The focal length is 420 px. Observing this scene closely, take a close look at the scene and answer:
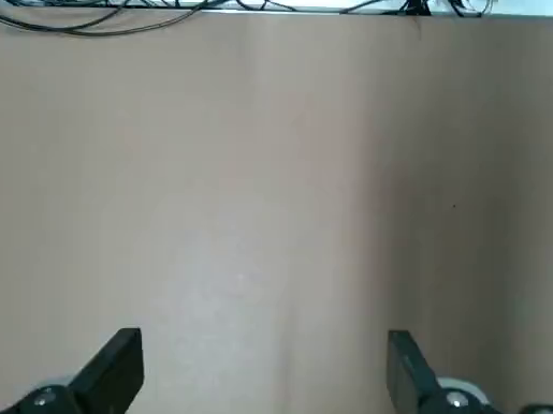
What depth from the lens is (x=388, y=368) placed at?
13.8cm

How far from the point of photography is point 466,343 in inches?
24.87

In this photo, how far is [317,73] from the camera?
65.3cm

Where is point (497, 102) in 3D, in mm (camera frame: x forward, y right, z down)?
(632, 344, -163)

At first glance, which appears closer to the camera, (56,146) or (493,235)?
(493,235)

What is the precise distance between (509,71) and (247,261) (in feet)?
1.660

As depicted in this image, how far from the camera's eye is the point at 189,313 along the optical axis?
0.666 metres

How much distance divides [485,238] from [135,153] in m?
0.566

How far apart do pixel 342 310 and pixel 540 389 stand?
32.4 centimetres

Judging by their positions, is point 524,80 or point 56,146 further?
point 56,146

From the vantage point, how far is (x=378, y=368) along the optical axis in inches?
25.29

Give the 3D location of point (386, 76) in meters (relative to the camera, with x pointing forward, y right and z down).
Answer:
(0.645, 0.172, -0.205)

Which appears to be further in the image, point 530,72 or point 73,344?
point 73,344

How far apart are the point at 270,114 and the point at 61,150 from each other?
34.4cm

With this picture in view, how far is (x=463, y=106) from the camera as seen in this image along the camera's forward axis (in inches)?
25.04

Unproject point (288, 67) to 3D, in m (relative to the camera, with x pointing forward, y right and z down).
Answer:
(0.657, 0.019, -0.222)

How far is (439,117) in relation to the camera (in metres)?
0.639

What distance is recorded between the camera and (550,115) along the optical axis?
24.62 inches

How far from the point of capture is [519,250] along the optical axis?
24.69 inches

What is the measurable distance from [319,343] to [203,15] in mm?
554

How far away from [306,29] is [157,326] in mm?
529
